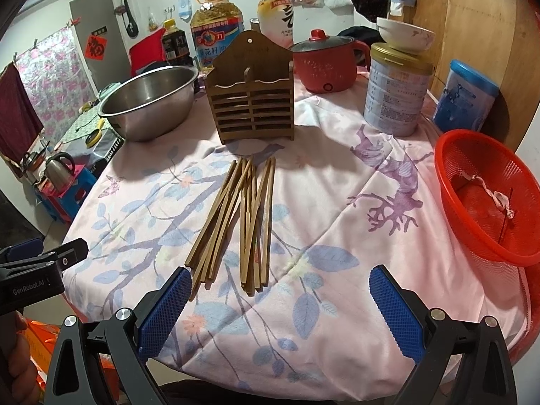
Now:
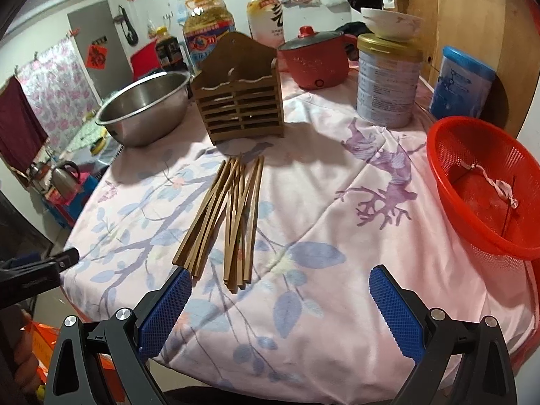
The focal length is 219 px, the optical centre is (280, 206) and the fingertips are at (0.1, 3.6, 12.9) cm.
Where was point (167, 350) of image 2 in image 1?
[181, 354]
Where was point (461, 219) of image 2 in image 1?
[465, 228]
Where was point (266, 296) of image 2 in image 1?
[284, 298]
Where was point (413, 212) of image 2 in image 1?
[419, 219]
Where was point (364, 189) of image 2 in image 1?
[374, 196]
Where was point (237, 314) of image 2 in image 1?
[255, 317]
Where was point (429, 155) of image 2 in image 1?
[437, 166]
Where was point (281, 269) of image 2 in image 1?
[297, 272]
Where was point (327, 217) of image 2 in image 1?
[340, 222]
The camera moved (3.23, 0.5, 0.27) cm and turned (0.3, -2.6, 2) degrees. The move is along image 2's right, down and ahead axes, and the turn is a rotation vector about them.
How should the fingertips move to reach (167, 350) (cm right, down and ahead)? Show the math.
In image 1: (181, 354)
Lens distortion: too large to triangulate
Depth by eye ≈ 17.6 cm
Right of the camera ≈ -12.3 cm
Down from the camera ≈ 15.7 cm
Offset = (right, down, depth) − fingertips = (-12.3, 15.7, 17.6) − (0.1, 3.6, 12.9) = (-12.4, 12.1, 4.7) cm
Between the fingers? no
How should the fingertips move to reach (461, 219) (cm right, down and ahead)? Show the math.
In image 1: (465, 228)
Lens distortion: too large to triangulate
Depth by eye ≈ 17.5 cm
Right of the camera ≈ 19.5 cm
Down from the camera ≈ 1.4 cm
Offset = (right, down, depth) − fingertips = (19.5, 1.4, 17.5) − (0.1, 3.6, 12.9) = (19.4, -2.2, 4.6) cm
Between the fingers? no
